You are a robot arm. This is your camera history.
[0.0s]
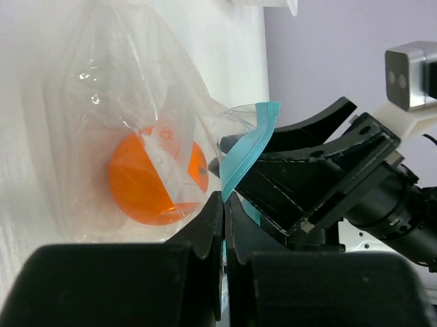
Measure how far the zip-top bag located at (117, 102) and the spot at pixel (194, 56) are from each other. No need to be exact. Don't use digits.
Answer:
Fifteen centimetres
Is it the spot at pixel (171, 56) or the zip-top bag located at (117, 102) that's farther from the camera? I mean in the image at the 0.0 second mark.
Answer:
The spot at pixel (171, 56)
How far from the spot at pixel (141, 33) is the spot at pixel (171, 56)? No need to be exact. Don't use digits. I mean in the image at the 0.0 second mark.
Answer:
Five centimetres
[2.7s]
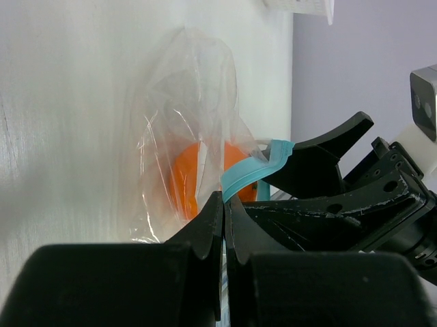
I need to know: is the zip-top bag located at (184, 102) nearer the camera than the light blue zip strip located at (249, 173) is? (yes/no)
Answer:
No
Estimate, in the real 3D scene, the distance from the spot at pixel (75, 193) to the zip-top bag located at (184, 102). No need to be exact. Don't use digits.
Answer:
Thirteen centimetres
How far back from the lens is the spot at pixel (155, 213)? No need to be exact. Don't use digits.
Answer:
Twenty-two centimetres
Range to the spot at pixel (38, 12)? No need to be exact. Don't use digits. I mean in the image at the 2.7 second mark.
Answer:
Thirteen centimetres
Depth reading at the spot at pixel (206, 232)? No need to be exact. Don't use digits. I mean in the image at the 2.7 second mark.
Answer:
Nine centimetres
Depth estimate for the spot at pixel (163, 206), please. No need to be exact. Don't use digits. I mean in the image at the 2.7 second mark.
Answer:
Twenty-three centimetres
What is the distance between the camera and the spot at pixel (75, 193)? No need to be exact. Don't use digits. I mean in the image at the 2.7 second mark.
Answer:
Fifteen centimetres
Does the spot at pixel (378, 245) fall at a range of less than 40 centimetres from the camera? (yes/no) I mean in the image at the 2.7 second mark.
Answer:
Yes
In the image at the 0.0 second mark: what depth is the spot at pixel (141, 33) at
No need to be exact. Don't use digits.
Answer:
Twenty-five centimetres
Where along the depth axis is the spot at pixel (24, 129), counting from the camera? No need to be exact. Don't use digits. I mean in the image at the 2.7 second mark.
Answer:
Thirteen centimetres
